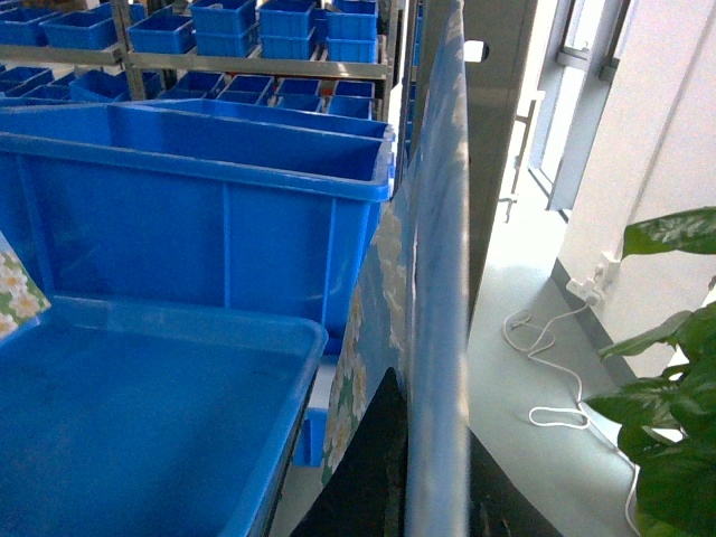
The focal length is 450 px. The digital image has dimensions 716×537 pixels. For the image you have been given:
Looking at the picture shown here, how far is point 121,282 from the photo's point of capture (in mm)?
446

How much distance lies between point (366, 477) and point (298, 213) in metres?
0.351

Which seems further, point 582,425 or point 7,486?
point 582,425

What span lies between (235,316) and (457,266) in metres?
0.390

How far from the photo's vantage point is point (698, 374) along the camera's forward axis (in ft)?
2.632

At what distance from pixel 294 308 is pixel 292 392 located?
4.43 inches

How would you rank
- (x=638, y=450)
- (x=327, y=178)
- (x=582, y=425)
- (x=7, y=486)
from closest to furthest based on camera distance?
(x=7, y=486)
(x=327, y=178)
(x=638, y=450)
(x=582, y=425)

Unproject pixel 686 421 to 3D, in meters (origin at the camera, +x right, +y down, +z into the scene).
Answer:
(0.553, 0.250, 0.774)

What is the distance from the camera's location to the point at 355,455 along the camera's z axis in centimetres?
7.1

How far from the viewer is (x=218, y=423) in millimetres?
349

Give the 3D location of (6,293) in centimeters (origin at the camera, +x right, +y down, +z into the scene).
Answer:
(-28.2, 1.2, 34.6)

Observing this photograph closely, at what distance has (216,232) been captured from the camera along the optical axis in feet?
1.351

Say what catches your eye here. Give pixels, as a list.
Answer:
- white cable (557, 367)
- green plant (671, 392)

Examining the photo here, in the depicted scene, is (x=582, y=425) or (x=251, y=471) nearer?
(x=251, y=471)

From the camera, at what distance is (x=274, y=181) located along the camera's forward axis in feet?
1.274

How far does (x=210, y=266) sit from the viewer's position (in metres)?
0.428

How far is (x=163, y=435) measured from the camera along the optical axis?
0.333 metres

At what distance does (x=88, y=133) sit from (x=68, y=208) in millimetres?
339
